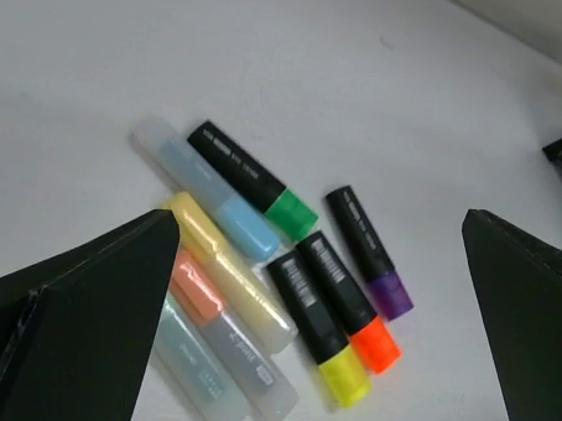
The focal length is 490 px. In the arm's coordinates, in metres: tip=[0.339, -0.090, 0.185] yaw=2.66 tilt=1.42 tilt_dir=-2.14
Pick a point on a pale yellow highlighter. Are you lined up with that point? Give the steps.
Pale yellow highlighter: pixel (229, 265)
Spot straight below the gripper: (179, 318)
Offset right in the image ~ 0.026 m
Offset up in the image ~ 0.035 m
Image right, in the arm's axes = (cos(yaw), sin(yaw)) = (cos(2.66), sin(2.66)) = (-0.886, 0.463)
Image up, in the arm's axes = (-sin(yaw), cos(yaw)) = (-0.463, -0.886)
Move = offset right * image right + offset up * image up = 0.026 * (-0.886, 0.463) + 0.035 * (-0.463, -0.886) = (-0.039, -0.019) m
New position = tip + move = (0.339, -0.090) + (-0.039, -0.019) = (0.300, -0.109) m
Length of the move = sqrt((-0.039)**2 + (-0.019)**2) = 0.043 m
Lined up (within 0.02 m)? 0.043 >= 0.02, so no
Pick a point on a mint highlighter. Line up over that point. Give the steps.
Mint highlighter: pixel (192, 357)
Spot straight below the gripper: (179, 318)
Offset right in the image ~ 0.012 m
Offset up in the image ~ -0.019 m
Image right, in the arm's axes = (cos(yaw), sin(yaw)) = (cos(2.66), sin(2.66)) = (-0.886, 0.463)
Image up, in the arm's axes = (-sin(yaw), cos(yaw)) = (-0.463, -0.886)
Move = offset right * image right + offset up * image up = 0.012 * (-0.886, 0.463) + (-0.019) * (-0.463, -0.886) = (-0.002, 0.022) m
New position = tip + move = (0.339, -0.090) + (-0.002, 0.022) = (0.337, -0.068) m
Length of the move = sqrt((-0.002)**2 + 0.022**2) = 0.022 m
Lined up already (within 0.02 m)? 0.022 >= 0.02, so no
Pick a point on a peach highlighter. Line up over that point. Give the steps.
Peach highlighter: pixel (216, 313)
Spot straight below the gripper: (179, 318)
Offset right in the image ~ 0.021 m
Offset up in the image ~ 0.005 m
Image right, in the arm's axes = (cos(yaw), sin(yaw)) = (cos(2.66), sin(2.66)) = (-0.886, 0.463)
Image up, in the arm's axes = (-sin(yaw), cos(yaw)) = (-0.463, -0.886)
Move = offset right * image right + offset up * image up = 0.021 * (-0.886, 0.463) + 0.005 * (-0.463, -0.886) = (-0.021, 0.005) m
New position = tip + move = (0.339, -0.090) + (-0.021, 0.005) = (0.318, -0.085) m
Length of the move = sqrt((-0.021)**2 + 0.005**2) = 0.022 m
Lined up already (within 0.02 m)? 0.022 >= 0.02, so no
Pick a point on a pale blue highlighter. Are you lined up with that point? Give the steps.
Pale blue highlighter: pixel (216, 197)
Spot straight below the gripper: (179, 318)
Offset right in the image ~ 0.011 m
Offset up in the image ~ 0.077 m
Image right, in the arm's axes = (cos(yaw), sin(yaw)) = (cos(2.66), sin(2.66)) = (-0.886, 0.463)
Image up, in the arm's axes = (-sin(yaw), cos(yaw)) = (-0.463, -0.886)
Move = offset right * image right + offset up * image up = 0.011 * (-0.886, 0.463) + 0.077 * (-0.463, -0.886) = (-0.045, -0.063) m
New position = tip + move = (0.339, -0.090) + (-0.045, -0.063) = (0.294, -0.153) m
Length of the move = sqrt((-0.045)**2 + (-0.063)**2) = 0.077 m
Lined up (within 0.02 m)? 0.077 >= 0.02, so no
